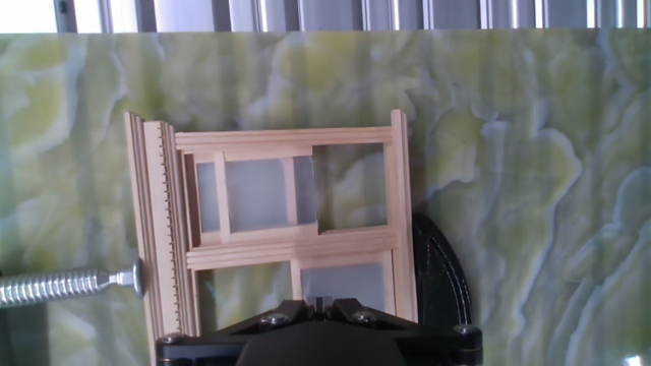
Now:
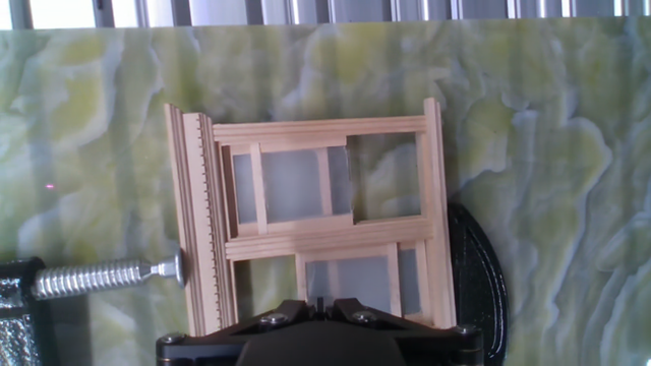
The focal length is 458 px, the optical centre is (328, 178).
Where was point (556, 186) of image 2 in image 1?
[525, 197]
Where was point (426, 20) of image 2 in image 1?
[397, 30]
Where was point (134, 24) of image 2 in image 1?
[98, 30]
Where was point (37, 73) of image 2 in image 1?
out of view
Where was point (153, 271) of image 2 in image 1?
[111, 281]
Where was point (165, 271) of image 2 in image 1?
[123, 281]
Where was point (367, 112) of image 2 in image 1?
[335, 121]
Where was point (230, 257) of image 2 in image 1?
[191, 267]
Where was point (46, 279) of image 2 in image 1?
[1, 287]
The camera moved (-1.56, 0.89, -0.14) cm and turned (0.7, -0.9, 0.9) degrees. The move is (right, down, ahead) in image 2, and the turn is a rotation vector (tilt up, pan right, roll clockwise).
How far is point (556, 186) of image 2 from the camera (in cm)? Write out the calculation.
In image 1: (525, 197)
Lens distortion: small
Corrected for the turn = (525, 197) rotated by (-0.7, 0.9, -0.9) degrees = (534, 200)
Disparity in x = 534 - 556 = -22 px
Pixels from centre = 534 - 328 = 206 px
Depth = (focal length × move right - pixels from centre × move ahead) / disparity = (458 × (-1.56) - 206 × (-0.14)) / (-22) = (-714.48 - (-28.84)) / (-22) = -685.64 / (-22) = 31.2 cm
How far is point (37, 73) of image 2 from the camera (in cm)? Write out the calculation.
In image 1: out of view, so can't triangulate
Estimated depth ≈ 24.1 cm
